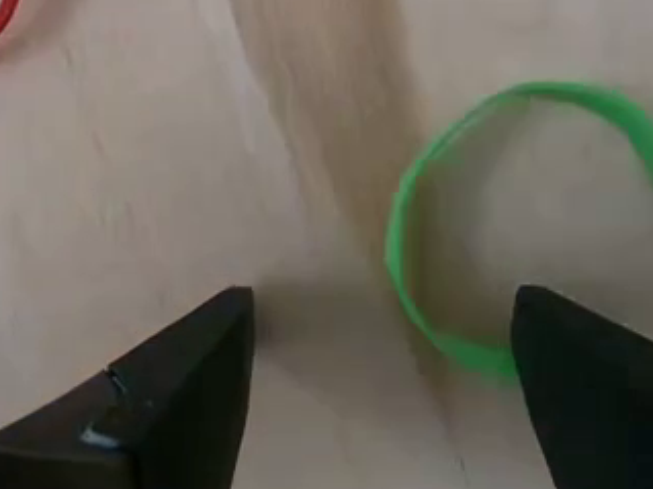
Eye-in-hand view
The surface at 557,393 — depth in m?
0.091
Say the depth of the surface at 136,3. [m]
0.103
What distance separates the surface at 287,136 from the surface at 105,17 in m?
0.034
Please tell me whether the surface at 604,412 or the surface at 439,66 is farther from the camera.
surface at 439,66
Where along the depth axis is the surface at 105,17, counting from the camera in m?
0.103
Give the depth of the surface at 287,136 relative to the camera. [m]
0.104
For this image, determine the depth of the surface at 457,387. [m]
0.106
